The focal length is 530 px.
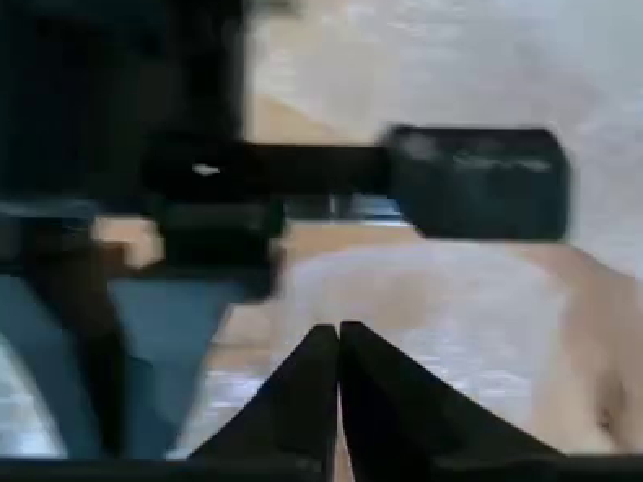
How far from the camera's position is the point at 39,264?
0.098 meters

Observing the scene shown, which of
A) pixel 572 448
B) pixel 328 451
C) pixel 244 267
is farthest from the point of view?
pixel 572 448

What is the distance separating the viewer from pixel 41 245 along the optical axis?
0.098 m

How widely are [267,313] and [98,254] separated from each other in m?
0.144

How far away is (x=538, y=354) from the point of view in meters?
0.234

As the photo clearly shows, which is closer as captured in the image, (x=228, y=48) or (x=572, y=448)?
(x=228, y=48)

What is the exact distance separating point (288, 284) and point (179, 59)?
0.172m

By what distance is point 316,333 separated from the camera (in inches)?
3.83

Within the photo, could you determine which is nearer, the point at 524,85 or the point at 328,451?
the point at 328,451

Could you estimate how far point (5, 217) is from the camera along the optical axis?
8.8 centimetres

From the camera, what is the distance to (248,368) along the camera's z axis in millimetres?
252

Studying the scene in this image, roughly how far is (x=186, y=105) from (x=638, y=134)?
0.221 m

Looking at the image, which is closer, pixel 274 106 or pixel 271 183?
pixel 271 183

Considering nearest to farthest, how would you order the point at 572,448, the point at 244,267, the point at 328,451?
1. the point at 328,451
2. the point at 244,267
3. the point at 572,448

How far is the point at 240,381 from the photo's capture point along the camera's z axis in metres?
0.251

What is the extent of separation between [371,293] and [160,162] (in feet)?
0.555

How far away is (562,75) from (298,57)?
12.6cm

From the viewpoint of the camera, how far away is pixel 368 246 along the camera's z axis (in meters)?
0.253

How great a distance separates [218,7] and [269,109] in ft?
0.565

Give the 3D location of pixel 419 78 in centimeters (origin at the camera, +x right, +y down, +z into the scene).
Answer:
(4.7, -7.9, 26.2)

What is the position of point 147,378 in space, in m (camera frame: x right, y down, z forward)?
(-0.036, 0.029, 0.108)

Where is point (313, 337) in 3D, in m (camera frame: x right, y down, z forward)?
(-0.002, 0.018, 0.095)

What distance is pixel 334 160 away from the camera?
0.108m
